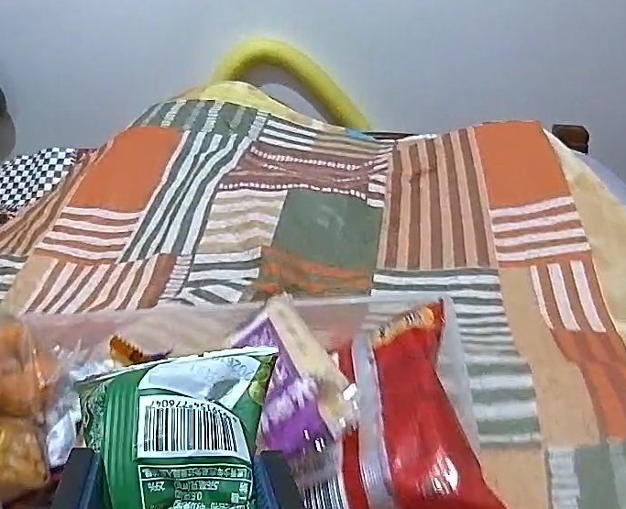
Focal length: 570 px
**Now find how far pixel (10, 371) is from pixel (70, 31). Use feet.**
Around 5.2 ft

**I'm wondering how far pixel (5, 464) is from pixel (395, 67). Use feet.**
Around 4.9 ft

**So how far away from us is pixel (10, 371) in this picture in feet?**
Around 0.8 ft

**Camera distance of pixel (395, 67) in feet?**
Around 5.0 ft

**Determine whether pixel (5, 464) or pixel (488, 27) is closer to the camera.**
Pixel (5, 464)

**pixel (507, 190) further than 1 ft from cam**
Yes

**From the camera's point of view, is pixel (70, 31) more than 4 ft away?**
Yes

